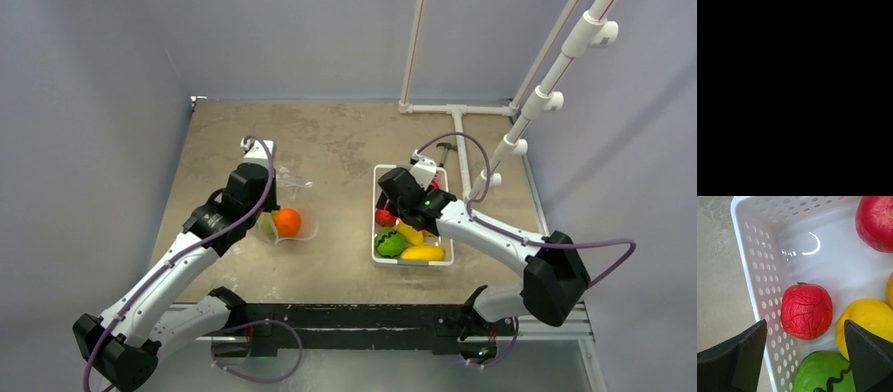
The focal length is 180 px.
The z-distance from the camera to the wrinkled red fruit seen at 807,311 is 7 inches.
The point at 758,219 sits 9 inches from the camera.
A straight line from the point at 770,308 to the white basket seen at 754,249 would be 3 inches long.
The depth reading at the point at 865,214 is 7 inches.
